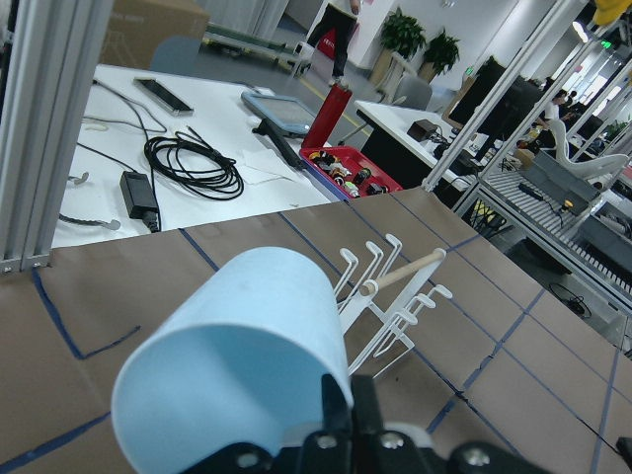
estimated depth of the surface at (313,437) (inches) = 4.5
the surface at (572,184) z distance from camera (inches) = 86.4
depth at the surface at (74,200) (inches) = 30.7
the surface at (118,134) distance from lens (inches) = 39.4
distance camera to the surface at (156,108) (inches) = 46.0
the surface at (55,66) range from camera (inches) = 15.7
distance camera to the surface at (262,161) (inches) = 48.4
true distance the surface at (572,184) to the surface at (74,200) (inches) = 85.4
